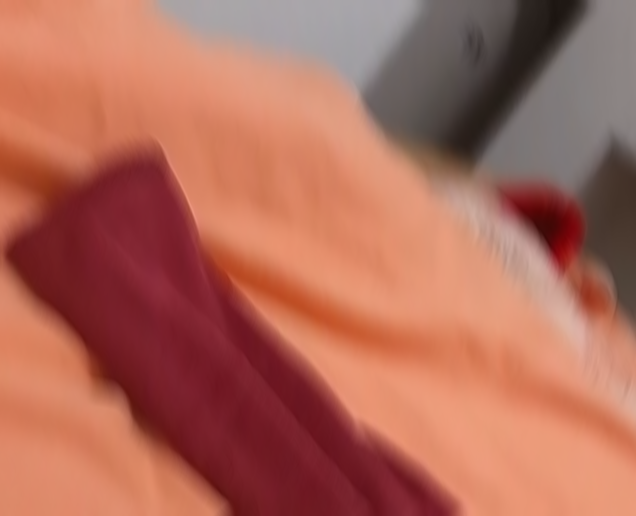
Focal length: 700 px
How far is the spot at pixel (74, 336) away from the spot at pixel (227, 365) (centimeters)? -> 5.6
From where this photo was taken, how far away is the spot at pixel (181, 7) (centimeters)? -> 148.3
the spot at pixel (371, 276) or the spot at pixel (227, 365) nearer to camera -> spot at pixel (227, 365)
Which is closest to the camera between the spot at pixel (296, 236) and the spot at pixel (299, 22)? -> spot at pixel (296, 236)
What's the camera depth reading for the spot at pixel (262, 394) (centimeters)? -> 24.1
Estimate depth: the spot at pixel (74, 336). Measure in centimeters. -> 23.2
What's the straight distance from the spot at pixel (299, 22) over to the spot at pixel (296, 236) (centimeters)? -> 142.2
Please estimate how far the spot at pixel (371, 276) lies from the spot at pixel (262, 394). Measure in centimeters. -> 19.9
